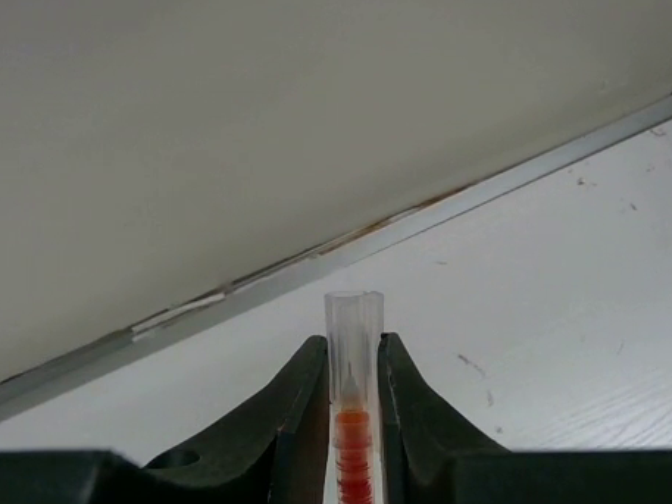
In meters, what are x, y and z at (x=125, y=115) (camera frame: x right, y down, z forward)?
(-0.131, -0.085, 0.375)

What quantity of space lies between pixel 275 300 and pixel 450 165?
0.595 ft

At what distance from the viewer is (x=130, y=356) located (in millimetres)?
472

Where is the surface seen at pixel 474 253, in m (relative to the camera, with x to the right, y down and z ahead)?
(0.105, 0.001, 0.435)

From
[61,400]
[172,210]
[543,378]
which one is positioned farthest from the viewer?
[61,400]

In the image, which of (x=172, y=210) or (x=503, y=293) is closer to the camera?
(x=503, y=293)

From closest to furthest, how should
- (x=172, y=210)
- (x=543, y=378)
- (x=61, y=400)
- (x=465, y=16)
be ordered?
(x=543, y=378) < (x=465, y=16) < (x=172, y=210) < (x=61, y=400)

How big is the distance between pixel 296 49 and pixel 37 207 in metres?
0.201

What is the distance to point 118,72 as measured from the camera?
0.357 m

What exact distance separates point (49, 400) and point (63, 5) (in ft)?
0.974

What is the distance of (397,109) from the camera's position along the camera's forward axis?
1.414 ft

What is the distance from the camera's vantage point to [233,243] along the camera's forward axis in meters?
0.470

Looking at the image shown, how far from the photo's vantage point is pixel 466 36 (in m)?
0.407

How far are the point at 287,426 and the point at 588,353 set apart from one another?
1.067 feet

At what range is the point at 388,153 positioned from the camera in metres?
0.455

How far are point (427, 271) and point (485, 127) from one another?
5.11 inches

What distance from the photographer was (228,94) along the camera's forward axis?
386mm

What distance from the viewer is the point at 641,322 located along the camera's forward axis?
1.193ft

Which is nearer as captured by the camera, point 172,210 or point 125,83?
point 125,83

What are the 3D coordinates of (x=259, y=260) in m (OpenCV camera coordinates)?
(-0.063, 0.008, 0.491)

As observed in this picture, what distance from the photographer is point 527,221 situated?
439 millimetres

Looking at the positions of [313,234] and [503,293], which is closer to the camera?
[503,293]

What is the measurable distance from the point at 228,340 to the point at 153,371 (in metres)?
0.063
